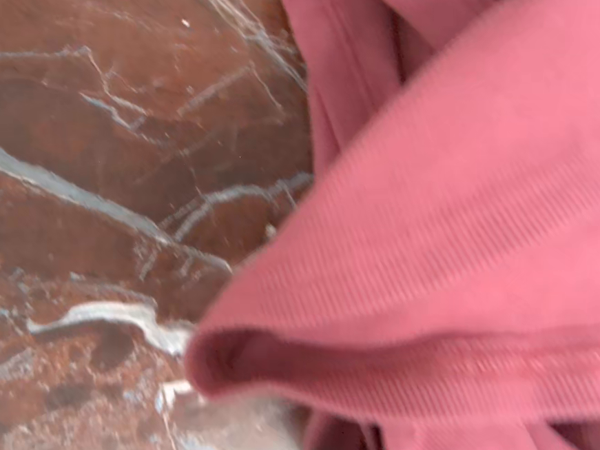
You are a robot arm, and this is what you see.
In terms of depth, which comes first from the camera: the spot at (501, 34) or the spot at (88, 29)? The spot at (501, 34)
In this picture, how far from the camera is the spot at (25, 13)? About 0.169 m
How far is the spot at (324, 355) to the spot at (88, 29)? About 0.144 m
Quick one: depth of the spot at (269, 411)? About 0.180 m
